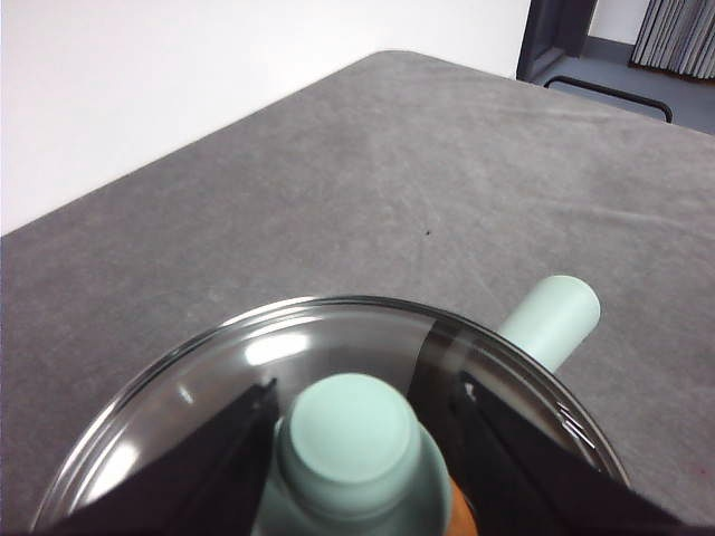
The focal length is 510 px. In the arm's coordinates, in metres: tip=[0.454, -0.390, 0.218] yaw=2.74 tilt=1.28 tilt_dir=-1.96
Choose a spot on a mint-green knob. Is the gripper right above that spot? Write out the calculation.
Mint-green knob: at (349, 429)
Spot straight below the gripper: (369, 390)
Offset right in the picture ≈ -0.005 m
Offset up in the picture ≈ -0.014 m
Picture right, in the arm's axes = (cos(yaw), sin(yaw)) = (cos(2.74), sin(2.74)) = (-0.920, 0.391)
Picture up, in the arm's axes = (-sin(yaw), cos(yaw)) = (-0.391, -0.920)
Move = offset right * picture right + offset up * picture up = -0.005 * (-0.920, 0.391) + (-0.014) * (-0.391, -0.920) = (0.010, 0.011) m
Goal = tip + move = (0.454, -0.390) + (0.010, 0.011) = (0.464, -0.379) m
Length of the move = sqrt(0.010^2 + 0.011^2) = 0.015 m
Lined up (within 0.02 m)? 0.015 < 0.02, so yes
